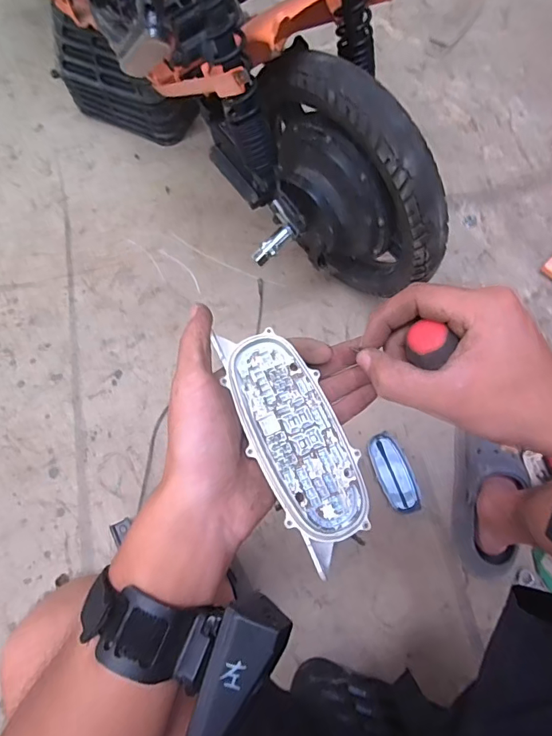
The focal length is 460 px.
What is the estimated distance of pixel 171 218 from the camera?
3.063ft

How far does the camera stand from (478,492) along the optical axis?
26.55 inches

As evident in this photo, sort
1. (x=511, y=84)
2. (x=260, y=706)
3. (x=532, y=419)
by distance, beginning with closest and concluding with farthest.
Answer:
(x=532, y=419)
(x=260, y=706)
(x=511, y=84)

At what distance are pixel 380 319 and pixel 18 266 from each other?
873mm

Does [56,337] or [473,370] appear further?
[56,337]

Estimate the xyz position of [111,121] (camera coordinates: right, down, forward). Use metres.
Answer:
(-0.361, -0.542, 1.004)

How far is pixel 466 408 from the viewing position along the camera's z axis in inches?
9.44

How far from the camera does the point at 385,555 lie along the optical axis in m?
0.71

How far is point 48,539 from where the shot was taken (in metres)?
0.73

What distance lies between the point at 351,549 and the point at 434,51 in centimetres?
111.2

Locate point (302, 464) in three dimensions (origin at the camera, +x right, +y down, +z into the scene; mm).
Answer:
(15, 54, 258)

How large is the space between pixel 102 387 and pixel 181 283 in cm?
24.3

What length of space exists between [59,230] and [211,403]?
2.767 ft

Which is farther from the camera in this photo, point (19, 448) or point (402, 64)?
point (402, 64)

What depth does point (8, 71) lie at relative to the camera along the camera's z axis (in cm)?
108.8

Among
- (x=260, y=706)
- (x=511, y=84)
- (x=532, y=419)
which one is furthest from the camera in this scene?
(x=511, y=84)

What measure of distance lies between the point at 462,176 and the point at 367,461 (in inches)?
25.01

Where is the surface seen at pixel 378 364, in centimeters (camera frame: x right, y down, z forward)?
(5.7, -0.2, 25.6)

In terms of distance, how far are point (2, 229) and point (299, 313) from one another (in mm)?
635

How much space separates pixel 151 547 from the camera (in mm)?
238

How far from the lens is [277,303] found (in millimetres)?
860

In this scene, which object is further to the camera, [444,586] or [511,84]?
[511,84]

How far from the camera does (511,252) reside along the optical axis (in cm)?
88.1
